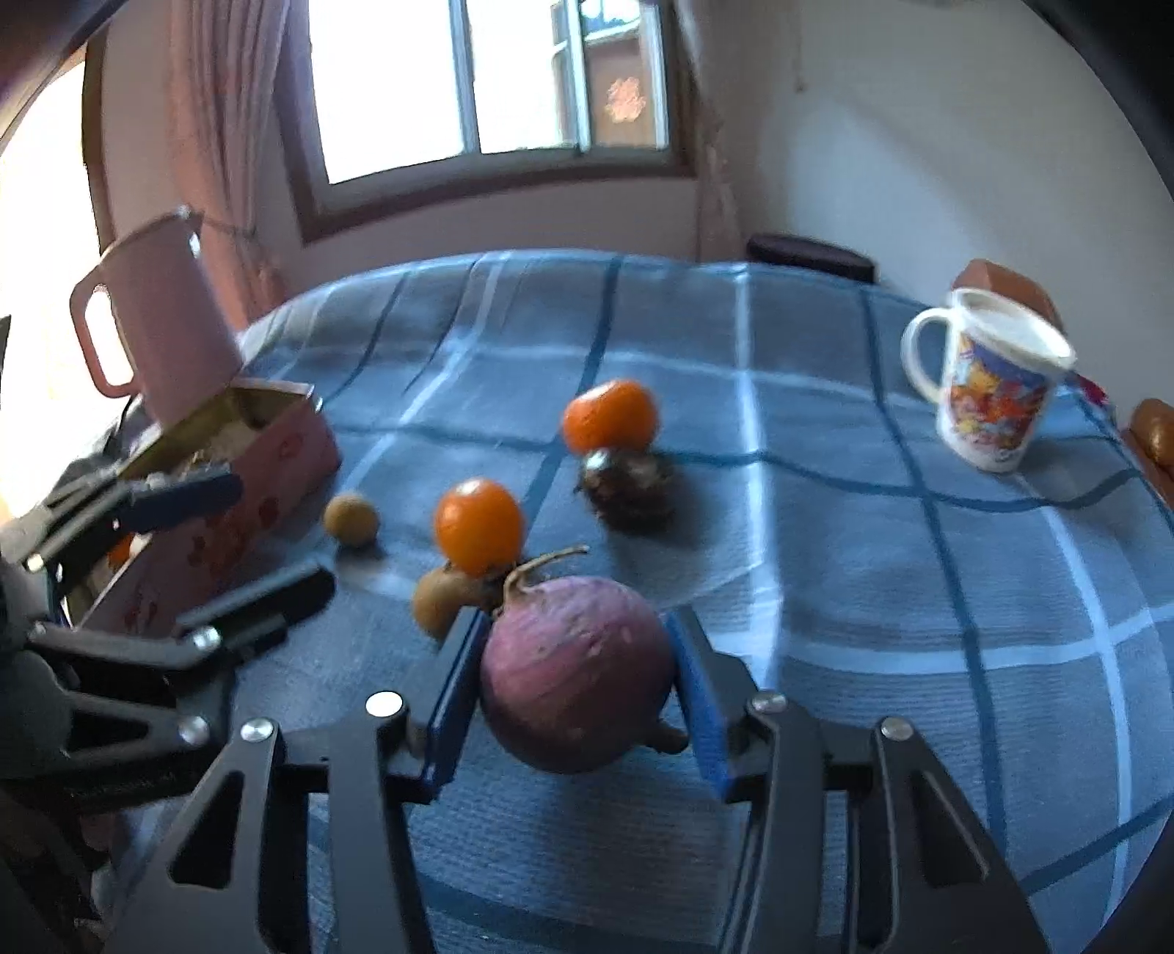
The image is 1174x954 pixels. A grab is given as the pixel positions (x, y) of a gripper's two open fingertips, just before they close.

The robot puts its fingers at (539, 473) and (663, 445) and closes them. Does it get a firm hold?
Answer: No

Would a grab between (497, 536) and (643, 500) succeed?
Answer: No

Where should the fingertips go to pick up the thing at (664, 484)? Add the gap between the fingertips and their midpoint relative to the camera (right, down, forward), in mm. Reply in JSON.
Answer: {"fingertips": [[543, 513], [702, 506]], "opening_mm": 69, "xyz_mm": [21, 3, 190]}

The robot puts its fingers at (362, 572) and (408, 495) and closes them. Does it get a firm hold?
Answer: No

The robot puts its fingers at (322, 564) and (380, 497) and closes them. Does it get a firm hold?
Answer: Yes

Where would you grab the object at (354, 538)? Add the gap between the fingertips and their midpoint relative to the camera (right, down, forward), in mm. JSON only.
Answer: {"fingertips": [[335, 563], [374, 500]], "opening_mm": 42, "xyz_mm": [-103, 13, 195]}

